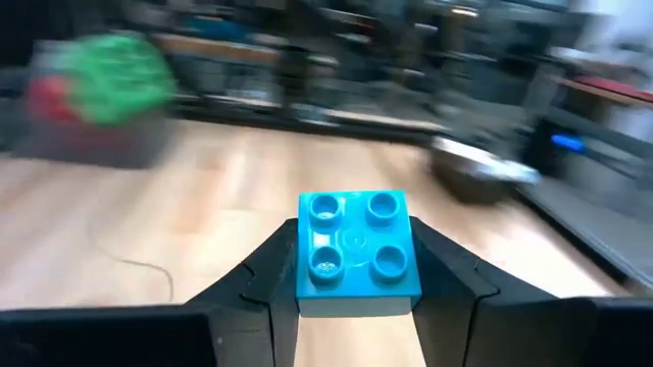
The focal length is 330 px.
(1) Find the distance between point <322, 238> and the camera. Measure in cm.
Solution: 9.0 centimetres
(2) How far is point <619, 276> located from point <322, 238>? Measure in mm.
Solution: 446 millimetres
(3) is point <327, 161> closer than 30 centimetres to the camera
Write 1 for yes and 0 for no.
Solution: 0
